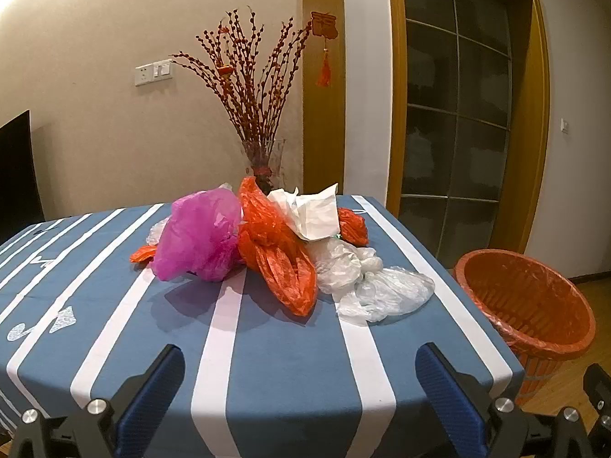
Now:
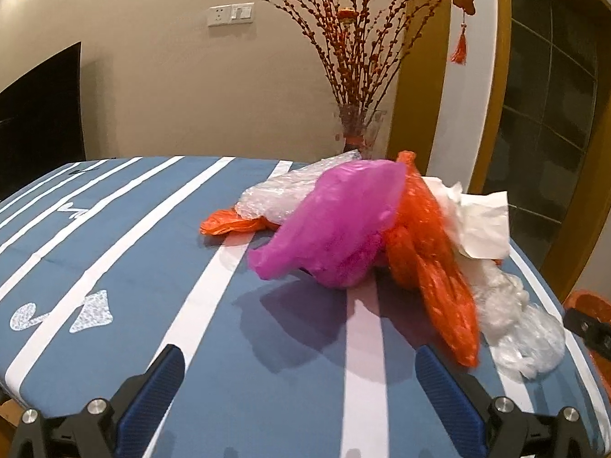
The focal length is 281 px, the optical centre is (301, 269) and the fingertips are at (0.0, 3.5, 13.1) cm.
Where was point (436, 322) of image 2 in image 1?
[272, 288]
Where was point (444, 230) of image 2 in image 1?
[286, 225]
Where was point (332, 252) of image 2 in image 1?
[198, 256]
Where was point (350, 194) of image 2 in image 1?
[189, 214]
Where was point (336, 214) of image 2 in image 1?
[187, 230]
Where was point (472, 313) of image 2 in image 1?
[312, 280]
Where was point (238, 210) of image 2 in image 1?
[148, 240]
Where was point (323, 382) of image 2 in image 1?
[194, 334]
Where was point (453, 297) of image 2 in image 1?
[292, 271]
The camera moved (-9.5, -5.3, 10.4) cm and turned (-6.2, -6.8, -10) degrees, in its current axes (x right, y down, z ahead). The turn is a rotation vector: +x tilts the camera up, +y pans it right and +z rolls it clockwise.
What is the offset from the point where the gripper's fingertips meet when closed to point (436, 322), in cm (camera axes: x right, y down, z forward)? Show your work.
Match in image 1: (272, 288)
Lens distortion: too large to triangulate
Estimated depth ≈ 18.6 cm
Right of the camera ≈ 9.9 cm
Down from the camera ≈ 3.8 cm
Offset = (right, down, depth) - fingertips = (9.9, 3.8, 18.6) - (0.0, 3.5, 13.1) = (9.9, 0.3, 5.5) cm
Would the fingertips close on that exact spot? no
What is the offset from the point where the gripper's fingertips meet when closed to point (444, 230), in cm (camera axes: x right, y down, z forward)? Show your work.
Match in image 1: (286, 225)
Lens distortion: too large to triangulate
Estimated depth ≈ 23.2 cm
Right of the camera ≈ 13.2 cm
Down from the camera ≈ -3.7 cm
Offset = (right, down, depth) - fingertips = (13.2, -3.7, 23.2) - (0.0, 3.5, 13.1) = (13.2, -7.2, 10.1) cm
Would the fingertips close on that exact spot? no
